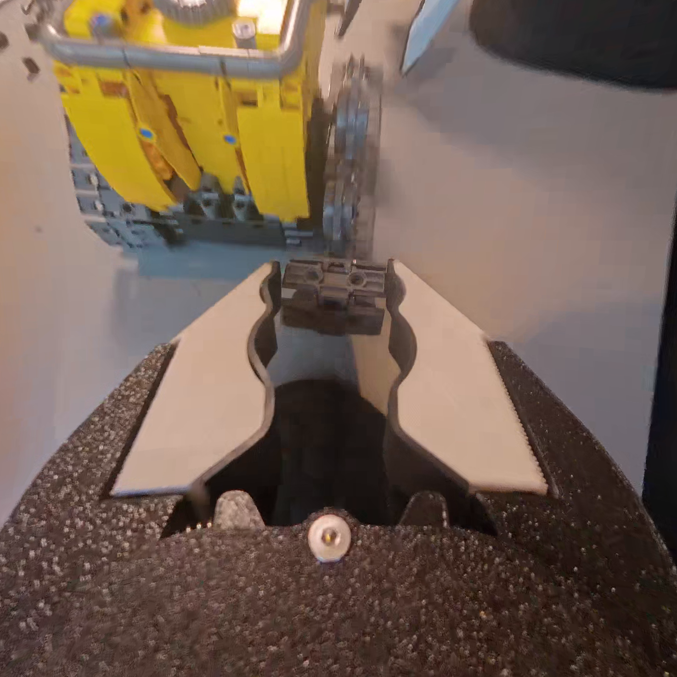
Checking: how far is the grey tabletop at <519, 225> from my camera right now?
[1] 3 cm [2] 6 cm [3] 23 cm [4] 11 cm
3
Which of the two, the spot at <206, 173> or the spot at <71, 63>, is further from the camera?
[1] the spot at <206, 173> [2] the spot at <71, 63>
1
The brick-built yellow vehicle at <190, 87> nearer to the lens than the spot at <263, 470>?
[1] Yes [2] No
2
